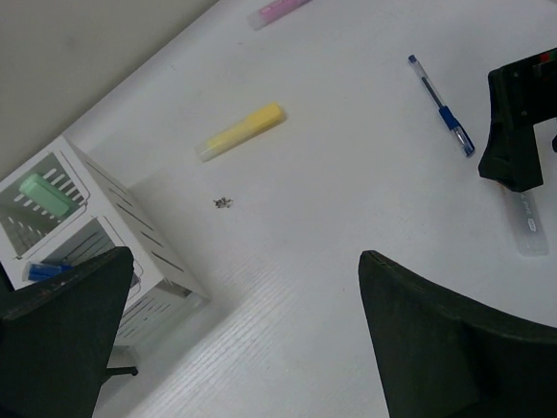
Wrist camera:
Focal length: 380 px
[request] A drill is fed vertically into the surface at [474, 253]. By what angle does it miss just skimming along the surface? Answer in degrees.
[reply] 90
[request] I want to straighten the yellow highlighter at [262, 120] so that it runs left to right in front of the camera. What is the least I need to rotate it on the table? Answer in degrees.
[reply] 26
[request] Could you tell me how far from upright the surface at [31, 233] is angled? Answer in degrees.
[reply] 6
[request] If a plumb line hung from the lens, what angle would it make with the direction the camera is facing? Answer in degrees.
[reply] 22
